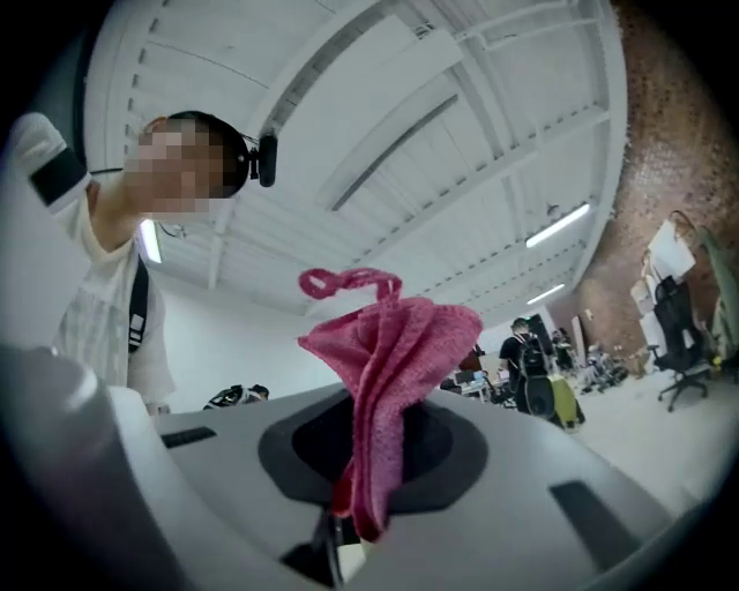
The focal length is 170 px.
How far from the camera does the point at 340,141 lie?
118.1 cm

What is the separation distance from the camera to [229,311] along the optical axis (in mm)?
2534

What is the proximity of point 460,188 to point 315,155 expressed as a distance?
1493mm

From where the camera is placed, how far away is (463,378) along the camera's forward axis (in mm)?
4696

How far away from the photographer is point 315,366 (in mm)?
3264

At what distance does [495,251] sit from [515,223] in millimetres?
625

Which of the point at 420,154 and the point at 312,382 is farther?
the point at 312,382

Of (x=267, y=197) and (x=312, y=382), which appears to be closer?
(x=267, y=197)

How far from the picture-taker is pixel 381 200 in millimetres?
1754

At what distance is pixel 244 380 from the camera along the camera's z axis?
2288 mm

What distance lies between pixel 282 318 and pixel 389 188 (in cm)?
297.8

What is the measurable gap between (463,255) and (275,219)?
280.4 cm

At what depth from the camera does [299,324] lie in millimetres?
3422

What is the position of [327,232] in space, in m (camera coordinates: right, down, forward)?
(-0.574, -0.791, 2.051)

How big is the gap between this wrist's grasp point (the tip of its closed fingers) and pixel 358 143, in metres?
1.490

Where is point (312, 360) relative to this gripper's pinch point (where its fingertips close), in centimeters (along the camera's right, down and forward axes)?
(-121.8, 124.0, 315.5)

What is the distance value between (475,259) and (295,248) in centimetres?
291.3

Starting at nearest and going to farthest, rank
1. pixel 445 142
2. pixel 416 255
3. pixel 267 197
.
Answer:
pixel 445 142 → pixel 267 197 → pixel 416 255

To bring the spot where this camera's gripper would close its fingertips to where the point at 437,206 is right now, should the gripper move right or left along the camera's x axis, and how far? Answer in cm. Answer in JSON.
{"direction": "right", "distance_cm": 72.4}

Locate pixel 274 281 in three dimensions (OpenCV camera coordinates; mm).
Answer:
(-1672, -255, 2693)

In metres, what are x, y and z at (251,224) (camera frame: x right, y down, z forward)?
(-1.457, -0.855, 1.737)

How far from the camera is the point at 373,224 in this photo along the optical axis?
6.667 ft

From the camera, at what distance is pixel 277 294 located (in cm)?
305.8

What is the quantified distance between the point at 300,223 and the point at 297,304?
1.969 m

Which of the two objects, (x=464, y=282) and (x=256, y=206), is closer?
(x=256, y=206)

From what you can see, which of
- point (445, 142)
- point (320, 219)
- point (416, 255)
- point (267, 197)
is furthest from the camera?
point (416, 255)

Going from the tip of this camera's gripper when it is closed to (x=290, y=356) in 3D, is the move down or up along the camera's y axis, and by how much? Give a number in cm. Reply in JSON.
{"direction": "down", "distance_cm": 107.7}
